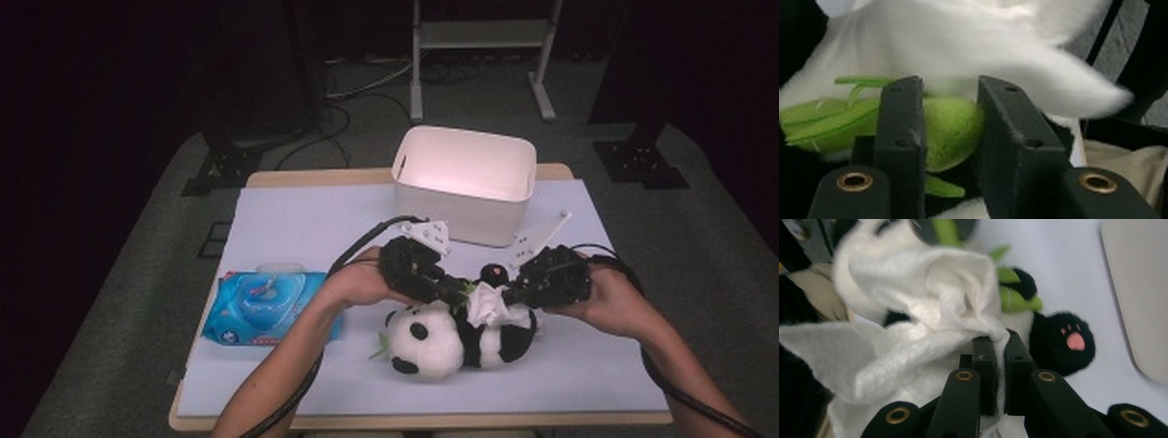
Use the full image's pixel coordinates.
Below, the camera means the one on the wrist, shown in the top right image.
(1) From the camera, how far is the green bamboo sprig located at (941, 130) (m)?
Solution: 0.102 metres
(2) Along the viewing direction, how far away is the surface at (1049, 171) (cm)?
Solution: 7.9 centimetres
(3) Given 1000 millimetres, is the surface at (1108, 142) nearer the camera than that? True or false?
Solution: True
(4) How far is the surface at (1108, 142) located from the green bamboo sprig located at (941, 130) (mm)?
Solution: 447 millimetres
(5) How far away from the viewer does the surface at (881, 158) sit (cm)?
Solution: 7.6 centimetres
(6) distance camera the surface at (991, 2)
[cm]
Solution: 14.7 centimetres
